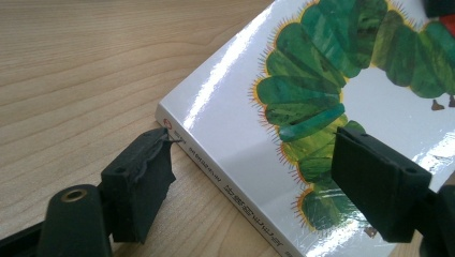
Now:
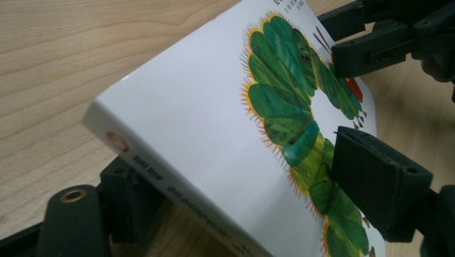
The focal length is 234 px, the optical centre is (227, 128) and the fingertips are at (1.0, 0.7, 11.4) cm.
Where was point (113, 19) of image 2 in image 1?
[151, 40]
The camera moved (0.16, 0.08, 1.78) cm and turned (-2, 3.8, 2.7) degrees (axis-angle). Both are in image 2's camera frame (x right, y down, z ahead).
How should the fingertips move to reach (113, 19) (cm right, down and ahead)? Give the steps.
In image 1: (151, 40)
Lens distortion: small
Corrected for the turn = (151, 40) rotated by (2, -3.8, -2.7) degrees = (128, 32)
Parallax in x = 128 - 113 = 15 px
Pixels from centre = 128 - 227 = -99 px
Depth = (focal length * move right - pixels from centre * move ahead) / parallax = (234 * 0.16 - (-99) * 1.78) / 15 = (37.44 - (-176.22)) / 15 = 213.66 / 15 = 14.2 cm
Right of the camera = (x - centre x) * depth / focal length = (113 - 227) * 14.2 / 234 = -6.9 cm
Down from the camera = (y - centre y) * depth / focal length = (19 - 128) * 14.2 / 234 = -6.6 cm
Offset = (right, down, depth) - fingertips = (-6.9, -6.6, 14.2) - (1.0, 0.7, 11.4) = (-7.9, -7.3, 2.8) cm
Between the fingers? no
